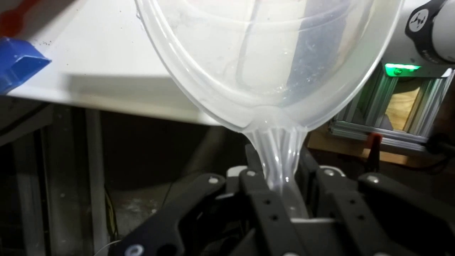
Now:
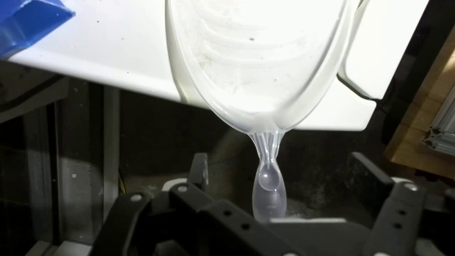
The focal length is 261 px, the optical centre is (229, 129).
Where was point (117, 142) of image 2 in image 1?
[101, 161]
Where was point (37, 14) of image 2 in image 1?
[26, 64]
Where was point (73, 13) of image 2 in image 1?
[50, 60]
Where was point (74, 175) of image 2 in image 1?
[62, 195]
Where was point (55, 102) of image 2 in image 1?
[41, 129]
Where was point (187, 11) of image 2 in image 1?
[127, 53]
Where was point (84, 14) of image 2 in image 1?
[58, 60]
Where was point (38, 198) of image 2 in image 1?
[30, 219]
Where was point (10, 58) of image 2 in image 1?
[8, 93]
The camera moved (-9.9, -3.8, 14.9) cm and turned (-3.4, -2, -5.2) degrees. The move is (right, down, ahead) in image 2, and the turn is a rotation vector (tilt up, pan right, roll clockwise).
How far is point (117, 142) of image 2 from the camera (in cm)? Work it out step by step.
In image 1: (101, 161)
Lens distortion: small
Without the rotation = (101, 161) rotated by (3.4, 2, 5.2) degrees = (111, 134)
Parallax in y = 134 - 142 = -8 px, too small to triangulate
Depth by eye: about 132.1 cm
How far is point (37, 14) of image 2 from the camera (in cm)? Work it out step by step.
In image 1: (26, 64)
Lens distortion: small
Without the rotation = (26, 64) rotated by (3.4, 2, 5.2) degrees = (44, 31)
Parallax in y = 31 - 14 = 17 px
Pixels from centre = 31 - 129 = -98 px
Depth = (focal length * move down - pixels from centre * move ahead) / parallax = (261 * (-3.8) - (-98) * 14.9) / 17 = (-991.8 - (-1460.2)) / 17 = 468.4 / 17 = 27.6 cm
